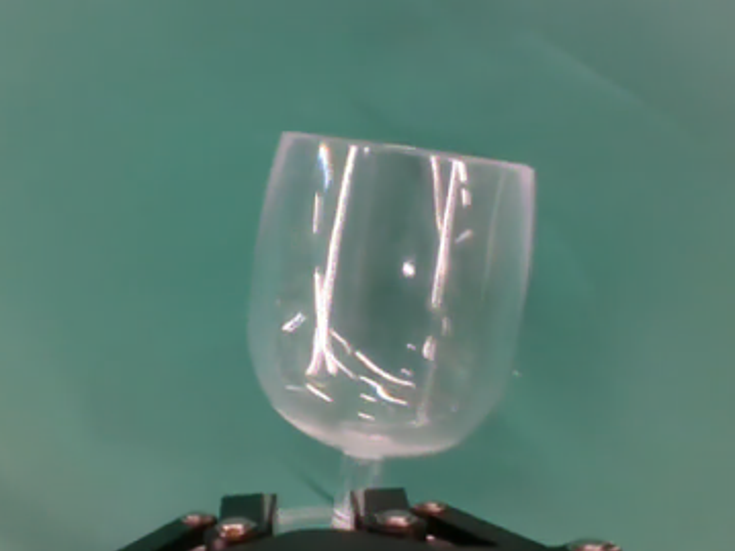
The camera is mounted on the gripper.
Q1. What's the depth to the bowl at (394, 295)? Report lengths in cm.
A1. 32.9 cm, roughly.

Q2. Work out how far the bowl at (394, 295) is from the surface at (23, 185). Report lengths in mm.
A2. approx 146 mm

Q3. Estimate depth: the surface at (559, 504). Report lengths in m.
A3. Somewhere near 0.335 m.

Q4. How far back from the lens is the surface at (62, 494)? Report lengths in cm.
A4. Around 34.8 cm.

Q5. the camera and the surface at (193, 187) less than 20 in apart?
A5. Yes.

